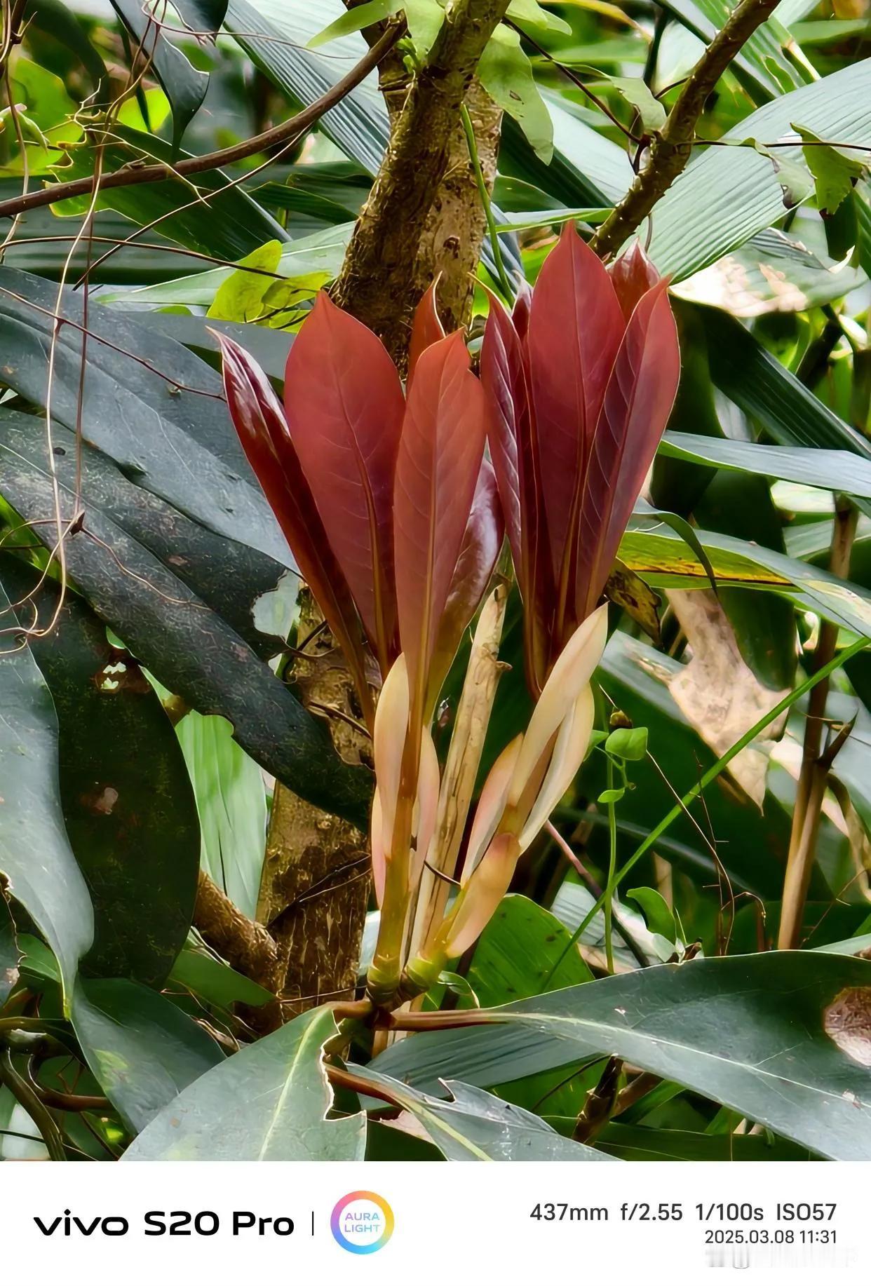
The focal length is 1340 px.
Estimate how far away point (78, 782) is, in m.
0.41
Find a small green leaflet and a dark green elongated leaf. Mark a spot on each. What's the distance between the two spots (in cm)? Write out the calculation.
Small green leaflet: at (829, 170), depth ~ 48.0 cm
Dark green elongated leaf: at (482, 1124), depth ~ 35.7 cm
Difference in the image plane ~ 32.4 cm
Depth difference = 48.0 - 35.7 = 12.3 cm
Straight-line distance = sqrt(difference in the image plane**2 + depth difference**2) = sqrt(32.4**2 + 12.3**2) = 34.7 cm
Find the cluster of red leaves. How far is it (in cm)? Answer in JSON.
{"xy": [574, 428], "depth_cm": 36.2}
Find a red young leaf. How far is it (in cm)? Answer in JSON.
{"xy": [433, 496], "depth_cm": 34.9}
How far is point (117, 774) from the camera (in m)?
0.41
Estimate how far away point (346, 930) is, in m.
0.51
